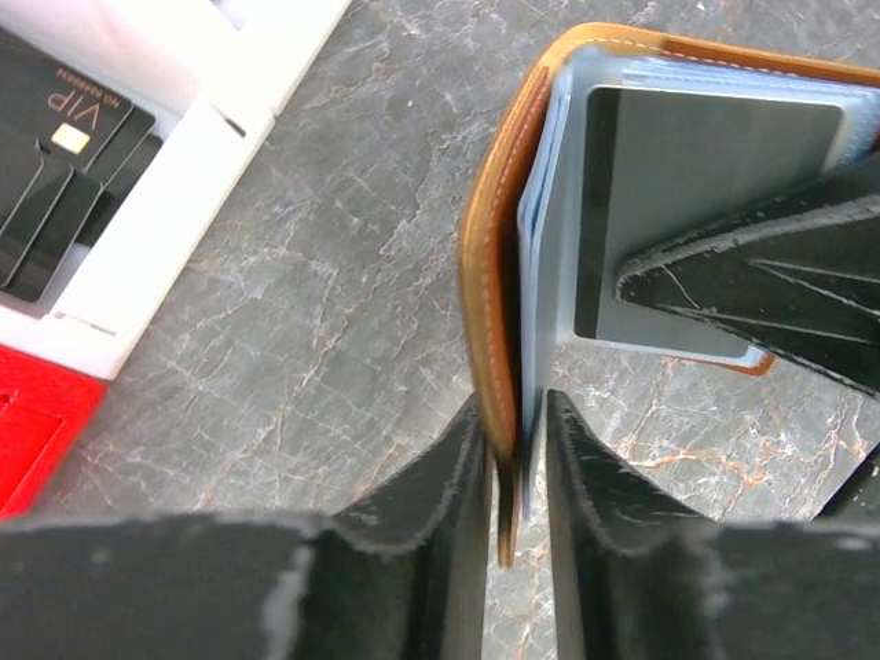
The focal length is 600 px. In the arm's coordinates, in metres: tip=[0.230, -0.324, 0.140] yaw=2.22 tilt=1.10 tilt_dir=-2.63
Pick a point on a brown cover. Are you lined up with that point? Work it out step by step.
Brown cover: pixel (490, 299)
Going straight down, the gripper lands at: (445, 426)
Error right in the picture ~ -0.018 m, after correcting for the viewing angle (in raw pixels, the point is right of the landing spot)
Error up in the picture ~ 0.015 m
Picture right, in the arm's axes = (cos(yaw), sin(yaw)) = (cos(2.22), sin(2.22)) = (-0.605, 0.797)
Picture up, in the arm's axes = (-sin(yaw), cos(yaw)) = (-0.797, -0.605)
Move = error right * picture right + error up * picture up = -0.018 * (-0.605, 0.797) + 0.015 * (-0.797, -0.605) = (-0.001, -0.023) m
Goal = tip + move = (0.230, -0.324) + (-0.001, -0.023) = (0.229, -0.347) m
Length of the move = sqrt((-0.001)**2 + (-0.023)**2) = 0.023 m
Lined up (within 0.02 m)? 0.023 >= 0.02, so no
